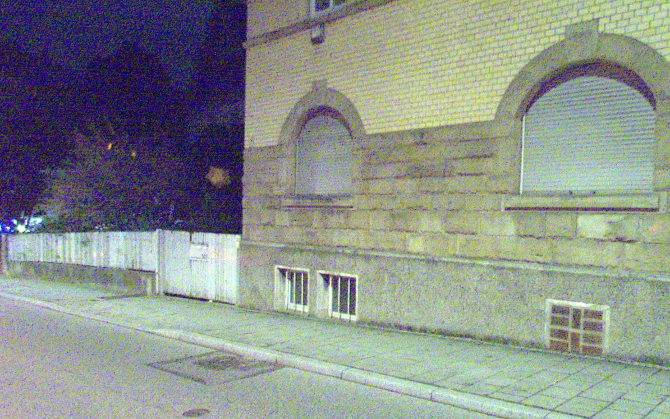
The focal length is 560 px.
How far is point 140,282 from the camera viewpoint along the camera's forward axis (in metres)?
14.3

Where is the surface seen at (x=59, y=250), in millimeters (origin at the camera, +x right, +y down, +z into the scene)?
(-8648, 1294, 19002)

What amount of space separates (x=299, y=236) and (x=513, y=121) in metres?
4.46

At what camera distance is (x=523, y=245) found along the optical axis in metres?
6.61

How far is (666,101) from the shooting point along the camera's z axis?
17.8 feet

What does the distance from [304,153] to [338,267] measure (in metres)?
2.30

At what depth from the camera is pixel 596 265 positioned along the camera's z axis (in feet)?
19.5

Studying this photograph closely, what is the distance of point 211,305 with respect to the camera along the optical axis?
38.5ft

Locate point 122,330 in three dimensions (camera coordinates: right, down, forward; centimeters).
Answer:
(-344, 194, 961)

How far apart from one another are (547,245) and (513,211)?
629mm

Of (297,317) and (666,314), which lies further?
(297,317)

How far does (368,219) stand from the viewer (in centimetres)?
866

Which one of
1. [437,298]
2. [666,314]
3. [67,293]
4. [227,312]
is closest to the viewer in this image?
[666,314]

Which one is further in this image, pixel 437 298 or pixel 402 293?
pixel 402 293

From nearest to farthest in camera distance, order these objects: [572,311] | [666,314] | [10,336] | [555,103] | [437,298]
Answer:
[666,314] < [572,311] < [555,103] < [437,298] < [10,336]

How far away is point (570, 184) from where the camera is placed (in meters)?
6.43

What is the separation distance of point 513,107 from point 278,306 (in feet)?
18.5

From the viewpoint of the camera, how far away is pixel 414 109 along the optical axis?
802 cm

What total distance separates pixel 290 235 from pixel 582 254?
17.6ft

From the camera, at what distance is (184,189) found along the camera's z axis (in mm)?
19373

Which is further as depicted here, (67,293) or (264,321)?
(67,293)

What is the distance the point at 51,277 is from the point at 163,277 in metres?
7.46

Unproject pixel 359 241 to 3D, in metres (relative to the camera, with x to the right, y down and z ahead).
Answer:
(0.40, 0.49, 8.84)
